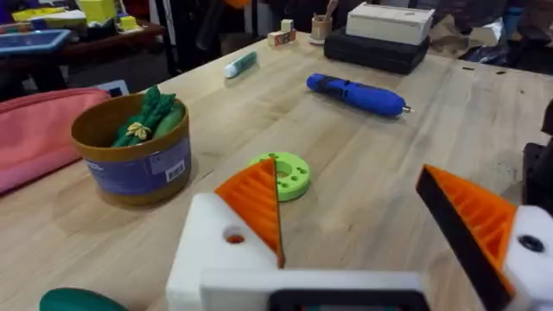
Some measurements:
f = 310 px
In this image, is the blue screwdriver at pixel 354,93 narrower than 20 mm?

no

From the image, estimate how long the blue screwdriver at pixel 354,93 really is. Report lengths in mm.

212 mm

Along the viewing direction, how far away is the bucket at pixel 134,148? Report lengths in mm.

338 mm

The blue screwdriver at pixel 354,93 or the pink pouch at pixel 35,130, farther from camera?

the blue screwdriver

How distant is the blue screwdriver at pixel 354,93 from the bucket at pixel 134,148? Report lengths in mm.

416 mm

